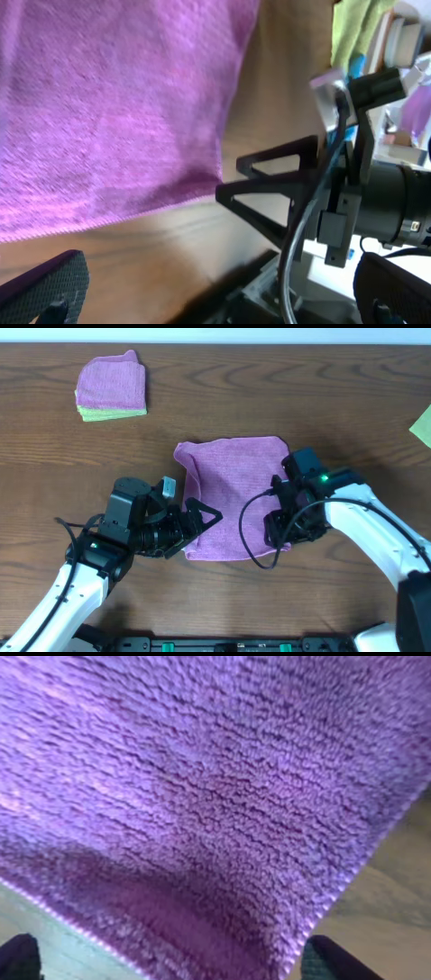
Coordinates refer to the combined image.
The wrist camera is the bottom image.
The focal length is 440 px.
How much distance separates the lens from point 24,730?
122mm

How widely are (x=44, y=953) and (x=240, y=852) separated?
104 mm

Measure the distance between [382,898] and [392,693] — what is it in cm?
6.1

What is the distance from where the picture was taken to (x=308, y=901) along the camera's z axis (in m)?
0.122

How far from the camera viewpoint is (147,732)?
4.43 inches

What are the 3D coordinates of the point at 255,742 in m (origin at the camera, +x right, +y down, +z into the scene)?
(0.009, -0.018, 0.108)

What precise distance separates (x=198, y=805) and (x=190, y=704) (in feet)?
0.091

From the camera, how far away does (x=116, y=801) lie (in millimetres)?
126

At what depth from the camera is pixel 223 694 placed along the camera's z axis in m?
0.103

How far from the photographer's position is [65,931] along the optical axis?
6.55 inches

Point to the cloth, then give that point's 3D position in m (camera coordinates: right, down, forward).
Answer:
(142, 741), at (-0.019, -0.020, 0.114)

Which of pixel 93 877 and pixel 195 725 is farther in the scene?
pixel 93 877

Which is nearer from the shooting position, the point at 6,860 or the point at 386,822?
the point at 386,822

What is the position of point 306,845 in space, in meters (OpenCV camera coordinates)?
(0.023, 0.007, 0.118)

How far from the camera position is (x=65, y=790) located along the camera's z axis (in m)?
0.129

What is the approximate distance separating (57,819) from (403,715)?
9.9cm

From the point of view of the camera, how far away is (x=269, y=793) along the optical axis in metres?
0.114
